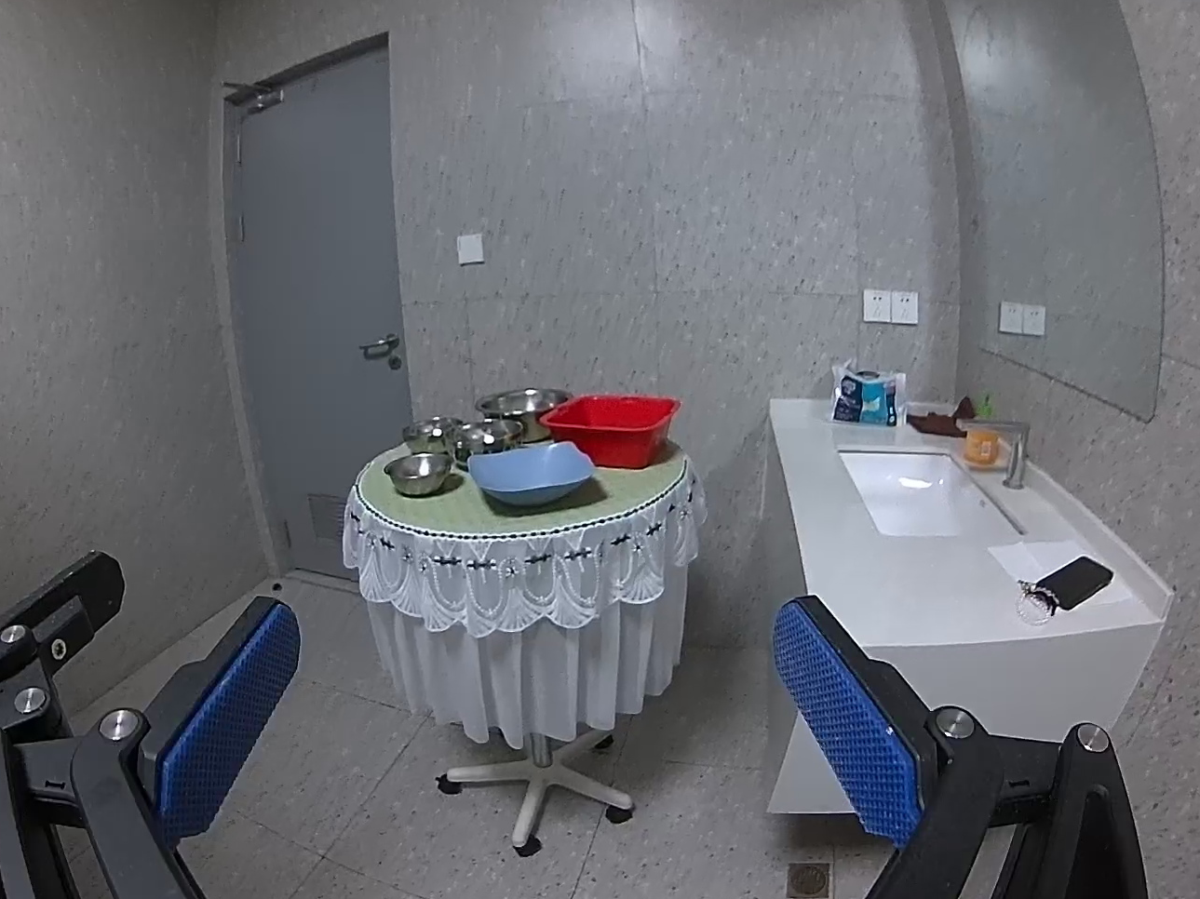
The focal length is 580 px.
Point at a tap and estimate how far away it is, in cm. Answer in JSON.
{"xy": [1012, 430], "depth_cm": 85.4}
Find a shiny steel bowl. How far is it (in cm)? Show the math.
Pixel: (417, 472)
Edge pixels: (387, 474), (448, 474)
Size in the image = 448 − 387 = 61 px
Physical size ≈ 9.8 cm
Depth = focal length × physical size ÷ size in the image = 580 × 9.8 ÷ 61 = 93.2 cm
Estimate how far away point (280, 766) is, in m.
1.22
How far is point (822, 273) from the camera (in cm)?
137.3
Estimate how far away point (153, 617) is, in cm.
173.2
